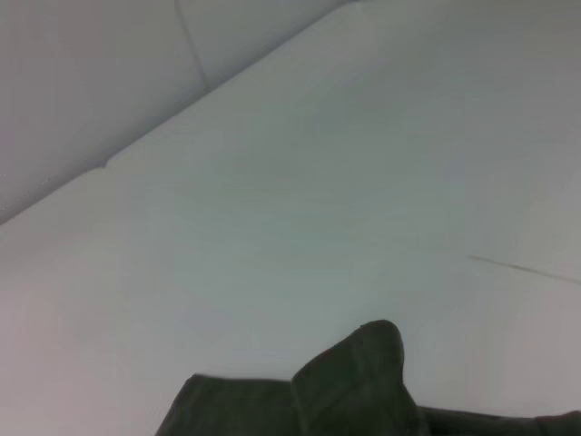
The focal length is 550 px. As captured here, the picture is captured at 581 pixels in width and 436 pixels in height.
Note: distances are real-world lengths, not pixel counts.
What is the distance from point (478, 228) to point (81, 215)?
1.514 ft

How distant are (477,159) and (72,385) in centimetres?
38.9

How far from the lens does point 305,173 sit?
58.2 cm

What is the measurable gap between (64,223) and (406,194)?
408 millimetres

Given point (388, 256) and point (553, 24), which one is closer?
point (388, 256)

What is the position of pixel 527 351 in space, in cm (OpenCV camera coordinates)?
(13.4, 7.6, 32.0)

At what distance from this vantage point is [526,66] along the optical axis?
2.092 ft

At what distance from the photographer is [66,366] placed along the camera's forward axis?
43.3 centimetres

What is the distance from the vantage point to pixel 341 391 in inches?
13.12

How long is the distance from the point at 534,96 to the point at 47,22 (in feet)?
1.99

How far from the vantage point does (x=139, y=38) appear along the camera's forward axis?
825 mm

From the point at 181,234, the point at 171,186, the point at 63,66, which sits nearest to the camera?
the point at 181,234

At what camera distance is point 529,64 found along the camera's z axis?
2.097 ft

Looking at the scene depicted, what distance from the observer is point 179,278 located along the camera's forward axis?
0.49m

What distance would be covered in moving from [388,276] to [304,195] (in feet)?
0.53

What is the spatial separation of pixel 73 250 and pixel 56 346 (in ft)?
0.52

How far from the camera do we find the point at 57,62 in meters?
0.75

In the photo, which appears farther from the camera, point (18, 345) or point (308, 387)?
point (18, 345)

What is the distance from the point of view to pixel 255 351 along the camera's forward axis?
0.38m

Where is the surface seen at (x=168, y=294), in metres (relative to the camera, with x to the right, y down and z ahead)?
(-0.109, 0.063, 0.473)

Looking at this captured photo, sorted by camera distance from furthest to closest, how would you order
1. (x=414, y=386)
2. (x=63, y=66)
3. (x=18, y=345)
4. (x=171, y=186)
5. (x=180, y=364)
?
(x=63, y=66) → (x=171, y=186) → (x=18, y=345) → (x=180, y=364) → (x=414, y=386)

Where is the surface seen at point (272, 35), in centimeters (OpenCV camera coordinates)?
(-4.1, -33.6, 100.4)
